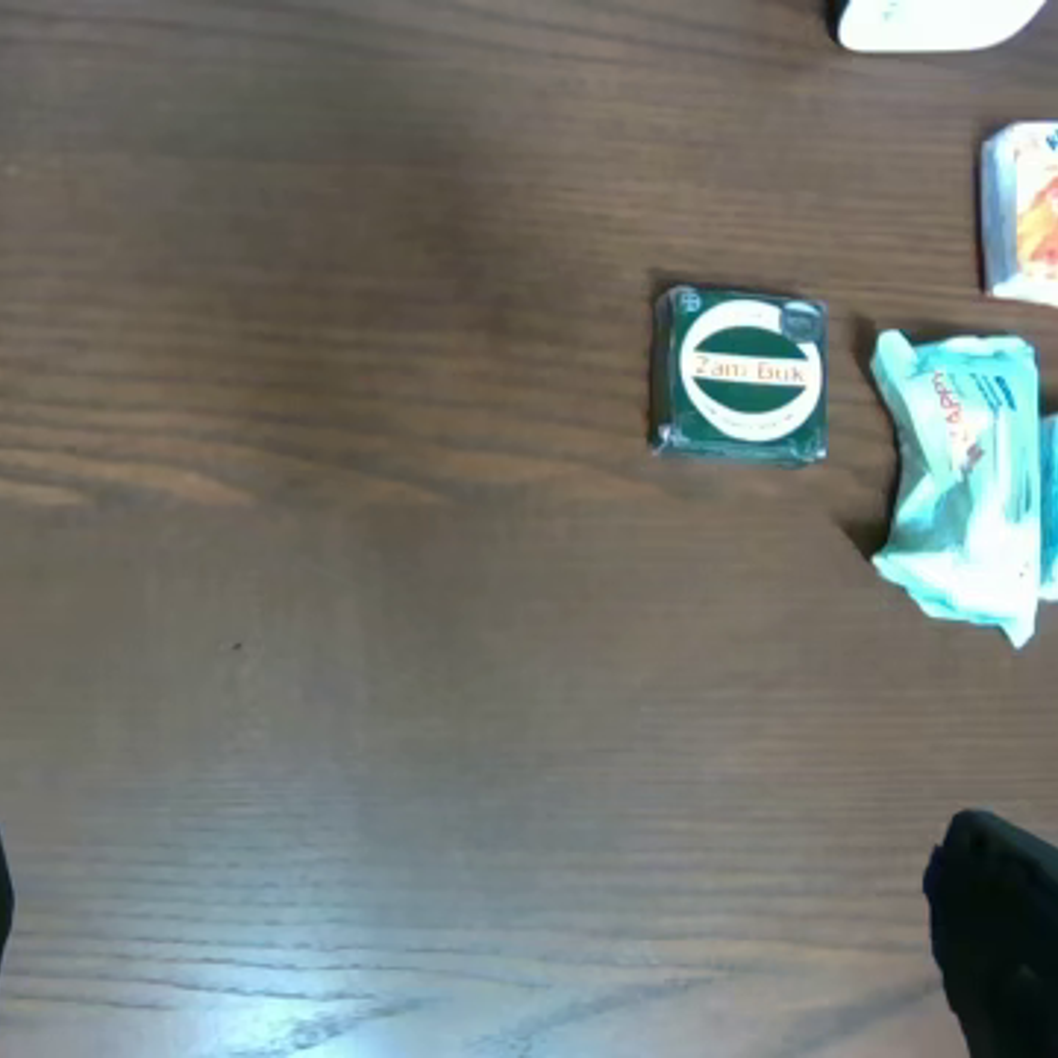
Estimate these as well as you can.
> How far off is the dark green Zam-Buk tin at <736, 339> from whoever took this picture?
14.3 inches
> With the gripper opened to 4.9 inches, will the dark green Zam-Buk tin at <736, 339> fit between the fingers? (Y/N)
Y
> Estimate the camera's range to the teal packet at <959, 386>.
14.5 inches
